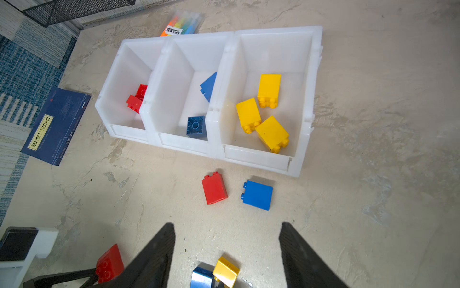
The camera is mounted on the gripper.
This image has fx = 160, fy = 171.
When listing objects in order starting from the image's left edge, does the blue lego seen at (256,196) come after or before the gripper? After
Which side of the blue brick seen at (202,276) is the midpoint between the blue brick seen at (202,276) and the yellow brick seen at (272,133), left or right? Right
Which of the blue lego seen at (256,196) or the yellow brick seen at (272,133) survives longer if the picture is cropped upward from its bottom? The yellow brick
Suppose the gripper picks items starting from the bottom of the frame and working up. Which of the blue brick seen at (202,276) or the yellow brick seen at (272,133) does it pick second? The yellow brick
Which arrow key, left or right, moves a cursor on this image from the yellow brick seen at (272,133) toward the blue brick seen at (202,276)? Left
